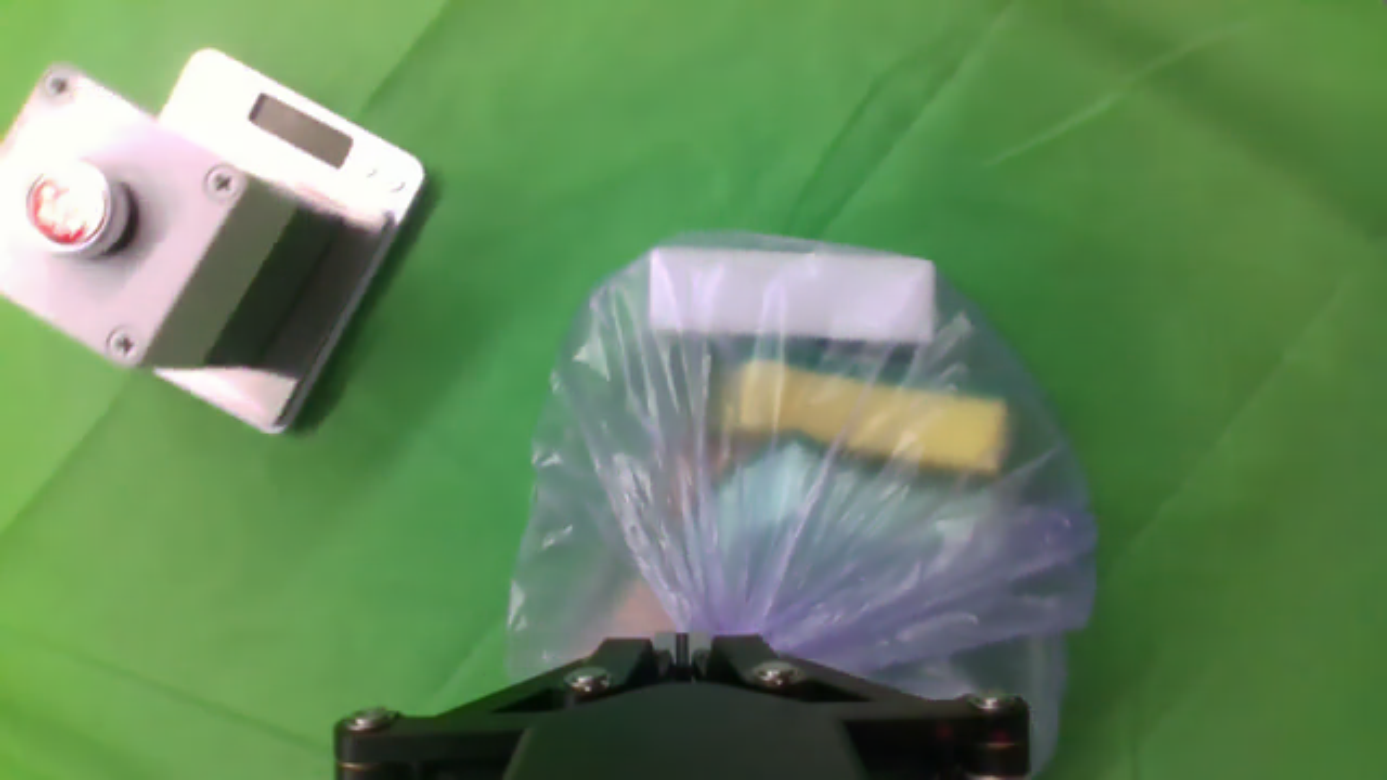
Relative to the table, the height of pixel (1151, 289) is 0.0 centimeters.
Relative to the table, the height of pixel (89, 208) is 11.1 centimeters.
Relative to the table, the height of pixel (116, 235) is 10.6 centimeters.
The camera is 40.6 centimeters above the table.
